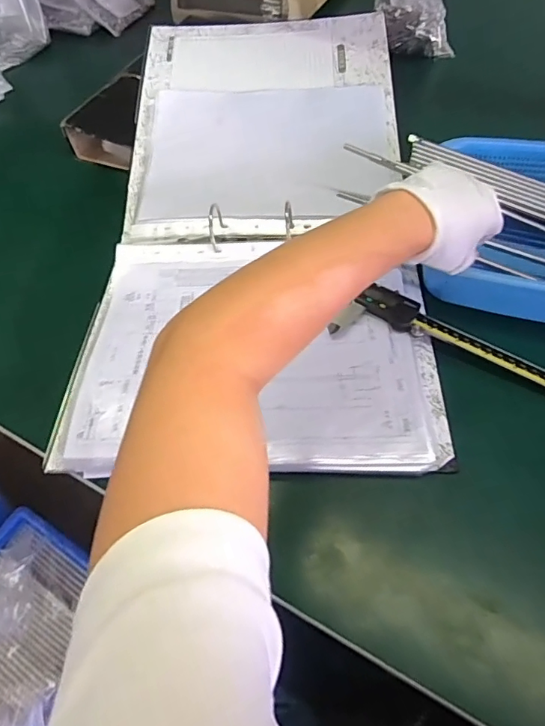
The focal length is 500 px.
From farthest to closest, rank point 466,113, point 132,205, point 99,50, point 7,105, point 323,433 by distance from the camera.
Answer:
1. point 466,113
2. point 99,50
3. point 7,105
4. point 132,205
5. point 323,433

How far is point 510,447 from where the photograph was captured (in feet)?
1.457

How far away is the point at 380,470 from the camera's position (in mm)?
413

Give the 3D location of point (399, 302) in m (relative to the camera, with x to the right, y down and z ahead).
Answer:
(0.121, -0.061, 0.472)

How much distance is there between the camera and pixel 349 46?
62.1cm

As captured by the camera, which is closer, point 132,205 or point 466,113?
point 132,205

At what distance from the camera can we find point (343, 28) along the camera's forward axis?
62.5 cm

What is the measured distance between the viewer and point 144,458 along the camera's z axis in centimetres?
21.9

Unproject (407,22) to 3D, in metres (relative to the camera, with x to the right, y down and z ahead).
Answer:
(0.210, -0.526, 0.684)

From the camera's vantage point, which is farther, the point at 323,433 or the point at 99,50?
the point at 99,50

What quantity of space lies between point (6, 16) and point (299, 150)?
0.701 meters

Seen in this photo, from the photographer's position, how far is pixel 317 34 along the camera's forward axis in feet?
2.062

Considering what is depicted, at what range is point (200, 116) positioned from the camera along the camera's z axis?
23.59 inches

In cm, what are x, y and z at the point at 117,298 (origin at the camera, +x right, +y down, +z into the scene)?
(-16.3, -7.1, 52.2)

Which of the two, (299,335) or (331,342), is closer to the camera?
(299,335)

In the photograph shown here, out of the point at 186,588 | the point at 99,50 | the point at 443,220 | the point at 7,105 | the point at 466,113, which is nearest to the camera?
the point at 186,588

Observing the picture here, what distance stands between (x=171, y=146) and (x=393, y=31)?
0.419m

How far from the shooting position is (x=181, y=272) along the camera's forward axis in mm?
525

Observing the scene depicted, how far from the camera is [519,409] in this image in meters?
0.432

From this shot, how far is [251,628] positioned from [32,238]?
621 millimetres

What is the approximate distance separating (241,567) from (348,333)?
0.304 meters

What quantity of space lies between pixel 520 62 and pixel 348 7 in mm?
426

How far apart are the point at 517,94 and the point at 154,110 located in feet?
3.109
